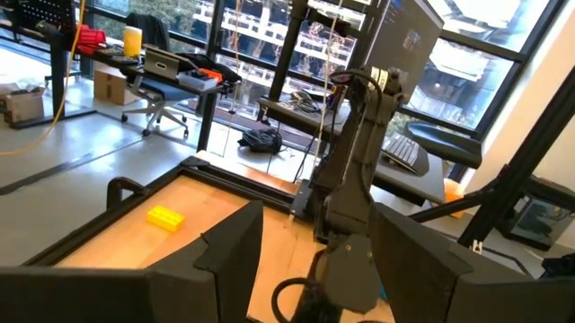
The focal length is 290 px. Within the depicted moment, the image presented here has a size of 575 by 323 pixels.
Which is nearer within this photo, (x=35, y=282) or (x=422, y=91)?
(x=35, y=282)

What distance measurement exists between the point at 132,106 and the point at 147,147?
85.1 centimetres

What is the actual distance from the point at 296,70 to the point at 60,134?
91.51 inches

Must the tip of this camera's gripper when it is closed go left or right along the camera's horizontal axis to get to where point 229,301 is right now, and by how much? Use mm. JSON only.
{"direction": "left", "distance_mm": 24}

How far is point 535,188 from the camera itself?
281.9 cm

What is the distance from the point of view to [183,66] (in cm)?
189.9

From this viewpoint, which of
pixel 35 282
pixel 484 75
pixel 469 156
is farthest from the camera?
pixel 484 75

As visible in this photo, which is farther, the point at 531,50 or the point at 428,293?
the point at 531,50

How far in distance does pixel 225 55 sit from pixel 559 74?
328.7 cm

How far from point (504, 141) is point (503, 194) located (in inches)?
108.58

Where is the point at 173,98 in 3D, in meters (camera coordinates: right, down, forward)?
(-1.144, -0.650, 2.844)

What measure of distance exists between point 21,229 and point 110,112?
1783 millimetres

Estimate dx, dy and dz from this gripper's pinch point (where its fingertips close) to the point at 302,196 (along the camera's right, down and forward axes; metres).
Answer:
(0.022, 0.069, 0.674)

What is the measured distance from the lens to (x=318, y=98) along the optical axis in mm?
1345

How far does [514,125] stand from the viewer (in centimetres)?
275.2

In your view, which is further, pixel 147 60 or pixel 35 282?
pixel 147 60

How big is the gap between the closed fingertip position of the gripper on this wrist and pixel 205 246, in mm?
50

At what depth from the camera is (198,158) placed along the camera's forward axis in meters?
0.825

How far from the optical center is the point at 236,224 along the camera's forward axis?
0.083 meters

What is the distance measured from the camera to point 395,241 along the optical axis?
82 mm

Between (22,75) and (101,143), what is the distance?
1.416m

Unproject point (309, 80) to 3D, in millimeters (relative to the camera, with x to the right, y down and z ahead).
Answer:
(216, -947, 3269)

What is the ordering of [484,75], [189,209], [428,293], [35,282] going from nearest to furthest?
[35,282], [428,293], [189,209], [484,75]

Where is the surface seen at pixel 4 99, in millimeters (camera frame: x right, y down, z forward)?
(-2188, -499, 2202)

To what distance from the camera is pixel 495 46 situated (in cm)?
293.3

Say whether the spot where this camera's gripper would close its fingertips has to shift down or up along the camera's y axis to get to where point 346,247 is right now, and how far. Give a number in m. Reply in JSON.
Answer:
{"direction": "down", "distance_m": 0.074}

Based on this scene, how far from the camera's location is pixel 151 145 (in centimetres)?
269.3
